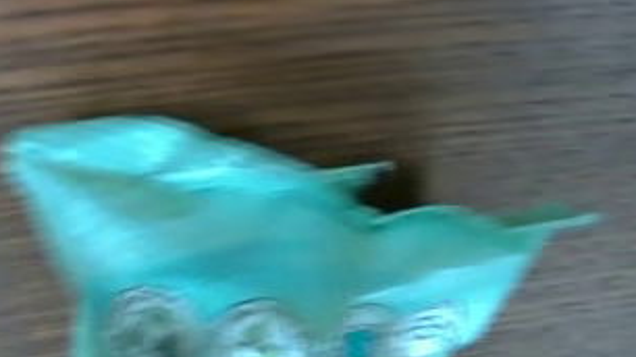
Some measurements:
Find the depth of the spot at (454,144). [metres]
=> It's 0.125 metres away.
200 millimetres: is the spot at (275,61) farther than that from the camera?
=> No
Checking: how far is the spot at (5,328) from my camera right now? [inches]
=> Approximately 4.5 inches.
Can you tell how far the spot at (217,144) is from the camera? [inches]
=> I'd estimate 3.8 inches.
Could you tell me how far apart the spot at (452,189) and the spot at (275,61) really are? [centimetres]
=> Looks like 4.1 centimetres.
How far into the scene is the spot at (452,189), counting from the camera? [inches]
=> Its depth is about 5.0 inches.
